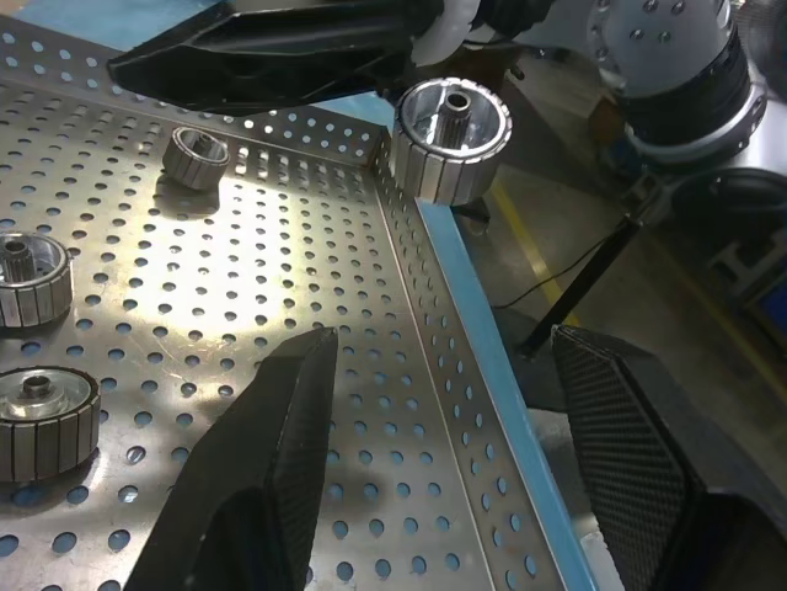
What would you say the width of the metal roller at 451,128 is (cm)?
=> 3.3 centimeters
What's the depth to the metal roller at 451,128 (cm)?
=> 15.1 centimeters
